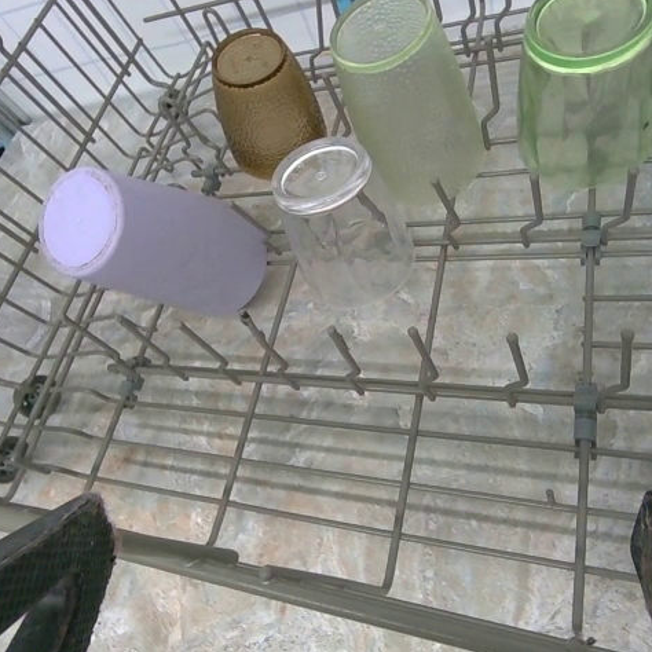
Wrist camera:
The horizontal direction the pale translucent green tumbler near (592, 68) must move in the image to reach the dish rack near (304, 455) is left.
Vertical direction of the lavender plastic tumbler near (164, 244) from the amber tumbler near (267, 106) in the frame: down
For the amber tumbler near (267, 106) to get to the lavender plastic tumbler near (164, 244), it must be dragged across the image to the left.
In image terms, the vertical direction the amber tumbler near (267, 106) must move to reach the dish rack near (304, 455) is down.
